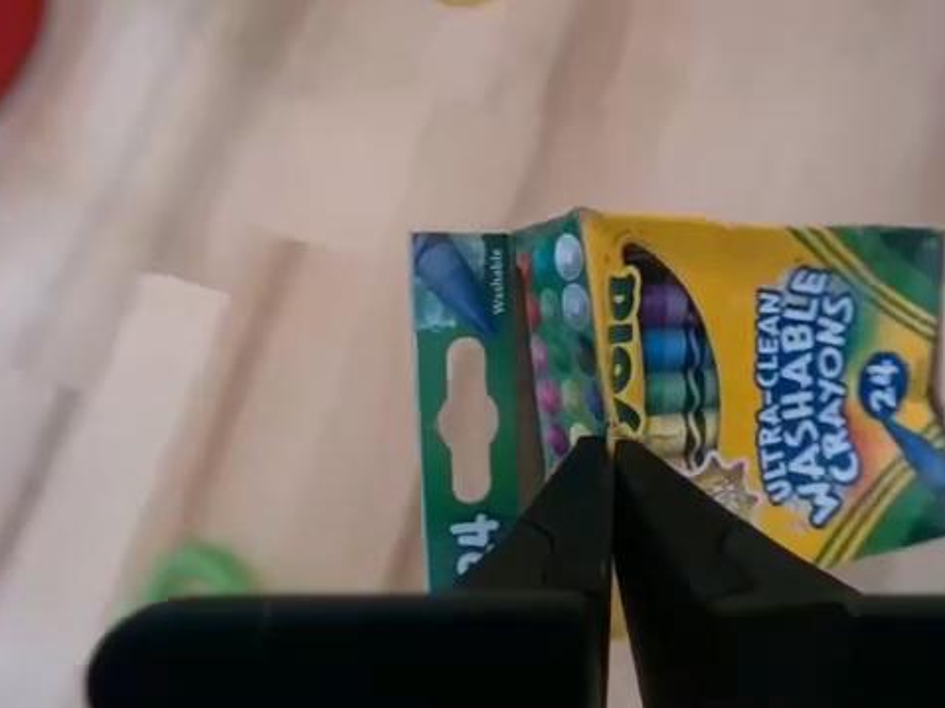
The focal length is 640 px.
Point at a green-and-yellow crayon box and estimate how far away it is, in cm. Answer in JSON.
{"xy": [730, 345], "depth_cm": 11.3}
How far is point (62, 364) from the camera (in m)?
0.239
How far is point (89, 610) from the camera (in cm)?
21.4
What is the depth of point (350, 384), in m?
0.216
